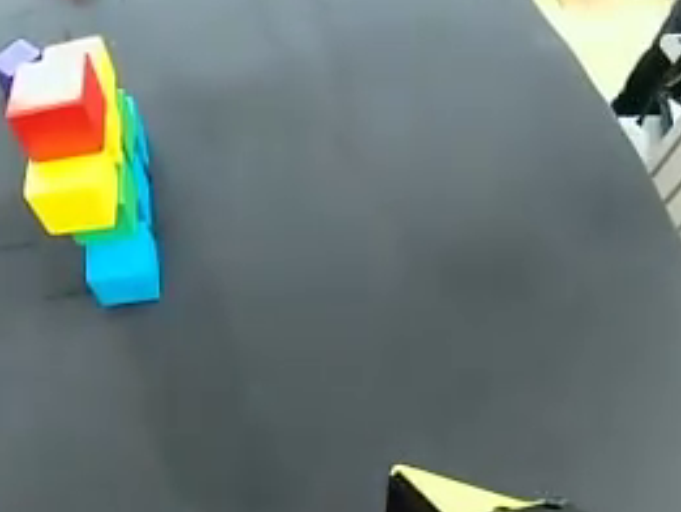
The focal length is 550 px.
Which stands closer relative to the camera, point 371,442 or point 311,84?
point 371,442

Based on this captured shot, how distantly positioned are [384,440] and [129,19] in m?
0.340

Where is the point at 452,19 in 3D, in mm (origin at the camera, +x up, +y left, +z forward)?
(180, -96, 397)

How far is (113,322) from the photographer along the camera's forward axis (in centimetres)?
25.4

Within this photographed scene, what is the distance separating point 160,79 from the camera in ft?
1.106

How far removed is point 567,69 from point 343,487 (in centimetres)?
33.8

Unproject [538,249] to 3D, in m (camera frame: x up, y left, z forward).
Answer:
(0.004, -0.116, 0.303)

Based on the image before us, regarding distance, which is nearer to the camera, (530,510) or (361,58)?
(530,510)

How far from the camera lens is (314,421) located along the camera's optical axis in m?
0.244

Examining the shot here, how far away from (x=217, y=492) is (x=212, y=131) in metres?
0.205

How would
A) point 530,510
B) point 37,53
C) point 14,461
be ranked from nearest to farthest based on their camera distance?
point 530,510 → point 14,461 → point 37,53

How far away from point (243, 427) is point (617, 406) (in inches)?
7.81

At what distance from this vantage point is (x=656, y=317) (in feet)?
0.960

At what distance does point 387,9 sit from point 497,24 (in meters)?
0.090

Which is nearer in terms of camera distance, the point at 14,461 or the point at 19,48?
the point at 14,461

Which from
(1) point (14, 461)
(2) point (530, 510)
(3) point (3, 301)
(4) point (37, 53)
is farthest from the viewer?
(4) point (37, 53)

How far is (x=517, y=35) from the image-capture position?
39.8 centimetres

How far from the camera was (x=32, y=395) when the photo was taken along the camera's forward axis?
23.1cm

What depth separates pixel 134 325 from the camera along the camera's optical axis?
0.838 feet

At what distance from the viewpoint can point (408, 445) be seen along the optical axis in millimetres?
244

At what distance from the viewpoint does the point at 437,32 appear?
38.5 cm

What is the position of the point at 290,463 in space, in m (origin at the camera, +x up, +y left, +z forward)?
(-0.092, 0.019, 0.234)

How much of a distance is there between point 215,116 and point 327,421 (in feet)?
0.634
